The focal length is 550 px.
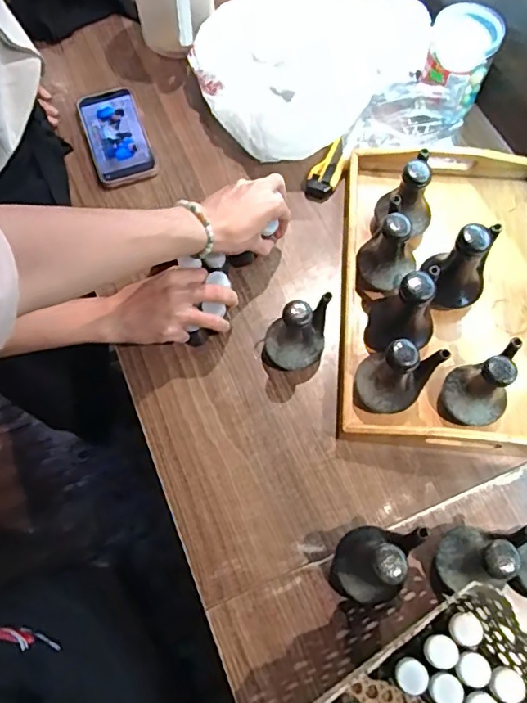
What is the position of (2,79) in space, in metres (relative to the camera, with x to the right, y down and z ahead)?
(-0.273, -0.284, 0.568)

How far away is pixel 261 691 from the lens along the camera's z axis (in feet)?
1.678

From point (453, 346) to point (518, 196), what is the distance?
0.243 metres

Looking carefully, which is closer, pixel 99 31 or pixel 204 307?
pixel 204 307

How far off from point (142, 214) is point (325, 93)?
1.468 ft

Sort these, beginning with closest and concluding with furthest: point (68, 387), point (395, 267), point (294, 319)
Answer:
1. point (294, 319)
2. point (395, 267)
3. point (68, 387)

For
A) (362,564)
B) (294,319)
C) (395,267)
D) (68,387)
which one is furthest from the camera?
(68,387)

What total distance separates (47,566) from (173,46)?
118.0cm

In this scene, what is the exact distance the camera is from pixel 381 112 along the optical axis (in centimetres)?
74.7

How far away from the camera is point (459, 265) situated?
58.9 centimetres

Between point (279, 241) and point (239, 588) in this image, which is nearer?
point (239, 588)

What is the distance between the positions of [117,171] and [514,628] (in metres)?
0.683

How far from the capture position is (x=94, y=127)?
2.511 ft

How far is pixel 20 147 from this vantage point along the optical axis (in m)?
0.615

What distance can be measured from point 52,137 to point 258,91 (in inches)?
12.44

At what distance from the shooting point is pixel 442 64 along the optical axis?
735 millimetres

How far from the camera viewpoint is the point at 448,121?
0.739 meters

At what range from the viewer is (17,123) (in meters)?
0.596

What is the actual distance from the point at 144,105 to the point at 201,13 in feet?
0.504

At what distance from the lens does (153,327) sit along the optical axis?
581 millimetres

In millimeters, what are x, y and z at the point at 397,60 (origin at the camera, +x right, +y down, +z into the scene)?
(189, -412, 773)

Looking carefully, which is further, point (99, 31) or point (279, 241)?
point (99, 31)

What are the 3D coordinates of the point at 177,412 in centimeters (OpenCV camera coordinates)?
(-9.7, 6.8, 61.6)
